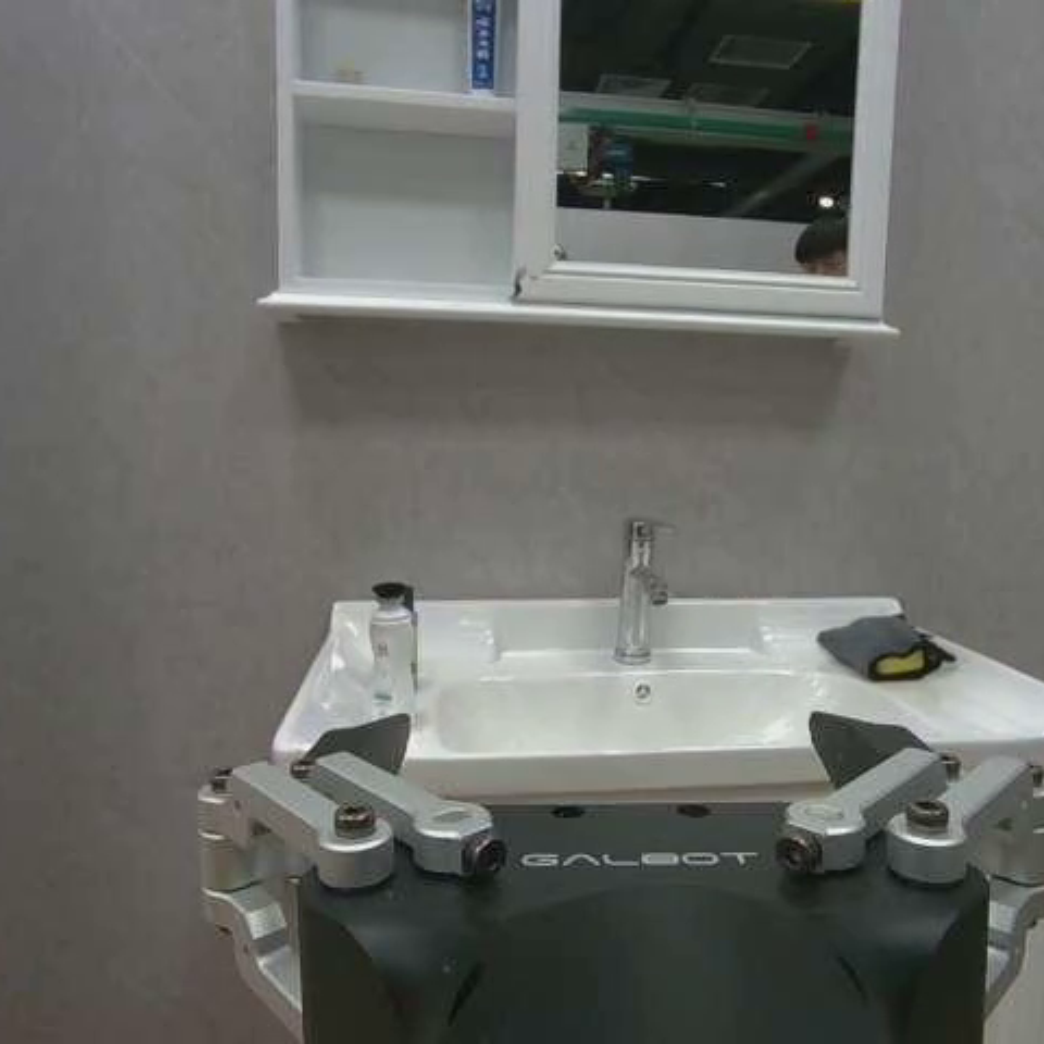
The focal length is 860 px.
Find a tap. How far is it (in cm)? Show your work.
Position in the image: (642, 586)
Endpoints: (636, 663), (652, 520)
Span in the image = √((652 − 636)² + (663 − 520)²) = 144 px
Actual span ≈ 19.1 cm
Depth = focal length × actual span ÷ span in the image = 860 × 19.1 ÷ 144 = 114.1 cm
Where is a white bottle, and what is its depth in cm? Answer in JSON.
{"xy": [392, 625], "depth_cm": 82.4}
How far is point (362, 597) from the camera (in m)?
1.14
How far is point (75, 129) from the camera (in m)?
1.01
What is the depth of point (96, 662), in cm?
109.8
